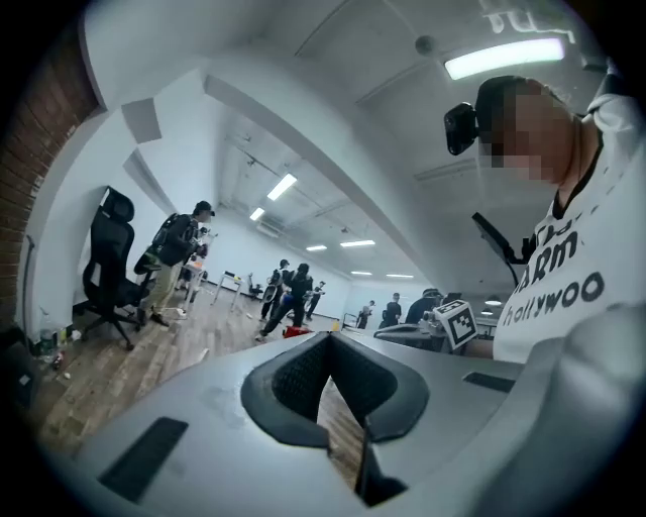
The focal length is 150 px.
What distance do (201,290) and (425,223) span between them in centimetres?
582.1

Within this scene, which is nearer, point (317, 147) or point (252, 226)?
point (317, 147)

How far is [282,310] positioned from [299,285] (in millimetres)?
525

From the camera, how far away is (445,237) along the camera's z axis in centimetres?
322.7

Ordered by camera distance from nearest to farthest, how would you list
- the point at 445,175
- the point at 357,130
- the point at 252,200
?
the point at 357,130, the point at 445,175, the point at 252,200

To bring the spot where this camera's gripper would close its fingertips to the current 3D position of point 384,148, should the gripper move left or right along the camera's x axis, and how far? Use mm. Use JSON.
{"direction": "right", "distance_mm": 790}

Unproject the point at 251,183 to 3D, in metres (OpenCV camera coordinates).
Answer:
(-2.094, -2.101, 3.787)

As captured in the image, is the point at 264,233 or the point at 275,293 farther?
the point at 264,233

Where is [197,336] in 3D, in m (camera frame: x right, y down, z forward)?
(-1.623, 0.993, 1.452)

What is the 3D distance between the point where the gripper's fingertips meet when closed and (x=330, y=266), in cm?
603.9

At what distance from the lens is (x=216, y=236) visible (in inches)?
206.72

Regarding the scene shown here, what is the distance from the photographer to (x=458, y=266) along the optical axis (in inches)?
143.59

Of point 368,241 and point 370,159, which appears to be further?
point 368,241

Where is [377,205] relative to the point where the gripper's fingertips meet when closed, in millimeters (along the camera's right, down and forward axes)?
(558, -642, 1504)

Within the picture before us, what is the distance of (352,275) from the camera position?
6.19 m

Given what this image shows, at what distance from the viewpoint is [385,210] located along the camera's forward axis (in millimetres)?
1706

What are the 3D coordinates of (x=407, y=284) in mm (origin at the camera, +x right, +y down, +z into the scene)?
(3217, 1051, 5626)

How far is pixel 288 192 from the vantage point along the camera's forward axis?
3.90 m

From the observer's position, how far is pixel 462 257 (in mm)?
3470

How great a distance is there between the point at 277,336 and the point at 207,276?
4.36 meters

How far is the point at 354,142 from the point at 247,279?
19.805 ft

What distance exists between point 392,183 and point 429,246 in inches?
64.48

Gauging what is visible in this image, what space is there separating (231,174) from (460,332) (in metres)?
4.95

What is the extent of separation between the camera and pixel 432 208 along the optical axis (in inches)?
108.56

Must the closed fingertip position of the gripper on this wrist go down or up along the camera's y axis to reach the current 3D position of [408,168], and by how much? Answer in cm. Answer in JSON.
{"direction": "up", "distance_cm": 156.3}

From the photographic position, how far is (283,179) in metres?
2.69

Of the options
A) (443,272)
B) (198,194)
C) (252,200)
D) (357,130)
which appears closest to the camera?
(357,130)
